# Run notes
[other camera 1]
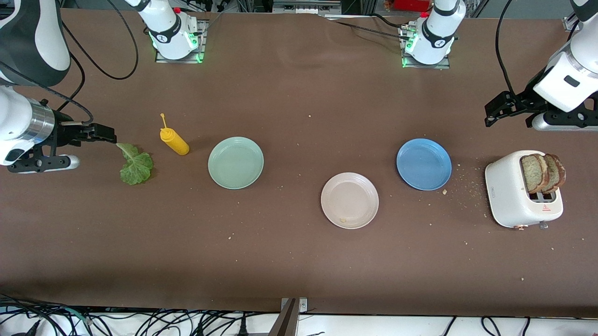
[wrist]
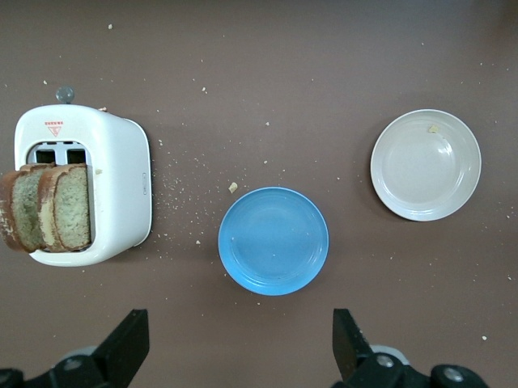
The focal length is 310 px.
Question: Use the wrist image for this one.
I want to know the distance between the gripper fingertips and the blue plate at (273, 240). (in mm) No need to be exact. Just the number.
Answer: 420

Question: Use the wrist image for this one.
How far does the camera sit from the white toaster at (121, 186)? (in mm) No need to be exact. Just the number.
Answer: 448

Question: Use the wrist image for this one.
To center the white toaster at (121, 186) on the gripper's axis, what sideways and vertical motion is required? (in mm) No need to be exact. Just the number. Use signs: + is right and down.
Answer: [-191, -53]

